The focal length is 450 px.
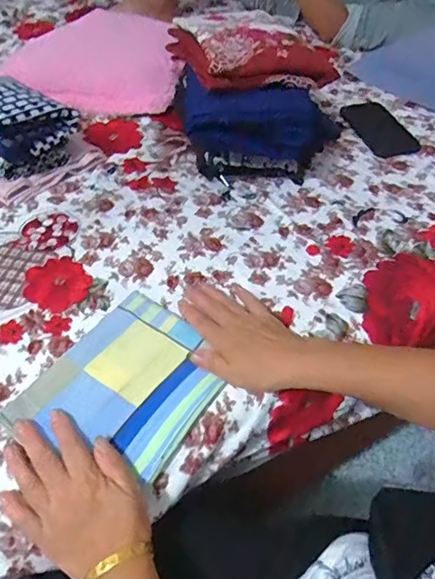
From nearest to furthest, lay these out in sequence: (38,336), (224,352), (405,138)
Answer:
1. (224,352)
2. (38,336)
3. (405,138)

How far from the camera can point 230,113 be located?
558 millimetres

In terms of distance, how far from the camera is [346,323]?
0.493 meters

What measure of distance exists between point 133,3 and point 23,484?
1180 mm

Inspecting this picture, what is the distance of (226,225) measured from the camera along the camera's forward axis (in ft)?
1.979

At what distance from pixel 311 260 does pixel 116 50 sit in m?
0.621

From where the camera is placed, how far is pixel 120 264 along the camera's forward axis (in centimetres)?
55.5

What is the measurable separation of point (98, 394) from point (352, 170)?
495 mm

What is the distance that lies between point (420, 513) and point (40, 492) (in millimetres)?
346

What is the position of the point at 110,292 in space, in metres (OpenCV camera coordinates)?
(-0.126, 0.004, 0.527)

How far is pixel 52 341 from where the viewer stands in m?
0.483

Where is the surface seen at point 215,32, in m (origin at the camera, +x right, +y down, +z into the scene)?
(-0.002, -0.349, 0.606)

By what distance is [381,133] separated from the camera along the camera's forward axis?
76.6 centimetres

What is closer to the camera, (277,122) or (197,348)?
(197,348)

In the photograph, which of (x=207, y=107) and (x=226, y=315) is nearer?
(x=226, y=315)

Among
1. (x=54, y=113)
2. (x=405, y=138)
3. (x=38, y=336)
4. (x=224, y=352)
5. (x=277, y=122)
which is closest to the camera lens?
(x=224, y=352)

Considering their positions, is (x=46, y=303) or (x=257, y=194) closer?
(x=46, y=303)

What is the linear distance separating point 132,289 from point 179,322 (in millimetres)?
82

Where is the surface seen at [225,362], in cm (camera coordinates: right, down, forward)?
(0.8, 7.0, 43.2)

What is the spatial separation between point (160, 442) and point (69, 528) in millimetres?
99

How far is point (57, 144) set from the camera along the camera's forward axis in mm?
644

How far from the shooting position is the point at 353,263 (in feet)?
1.818

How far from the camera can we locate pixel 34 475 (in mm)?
381
